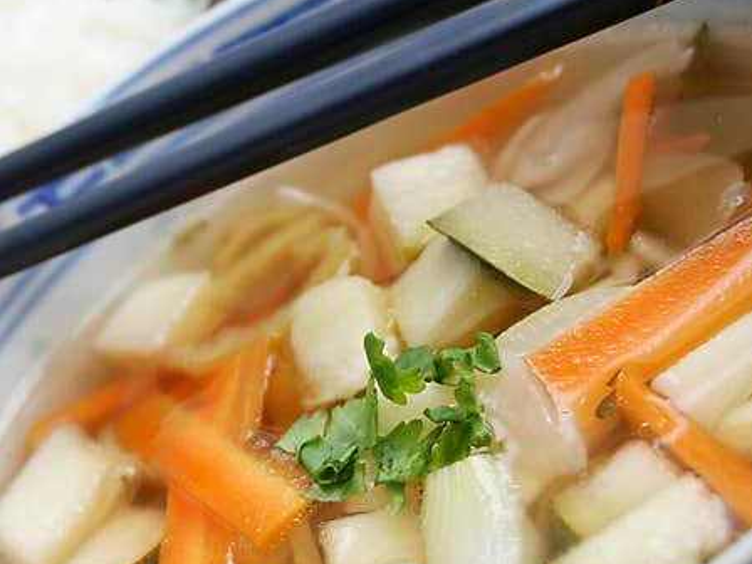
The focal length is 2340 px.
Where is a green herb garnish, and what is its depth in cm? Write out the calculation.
Pixel: (410, 440)
Opposite edges: (308, 472), (501, 365)
Size in the image = sqrt((501 - 308)**2 + (472 - 365)**2) = 221 px
Physical size ~ 2.6 cm
Distance = focal length * physical size / size in the image = 2340 * 2.6 / 221 = 27.5 cm
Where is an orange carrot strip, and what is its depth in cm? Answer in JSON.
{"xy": [190, 517], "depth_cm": 29.7}
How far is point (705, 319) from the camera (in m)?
0.275
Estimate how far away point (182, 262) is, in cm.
34.8
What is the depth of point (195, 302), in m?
0.335
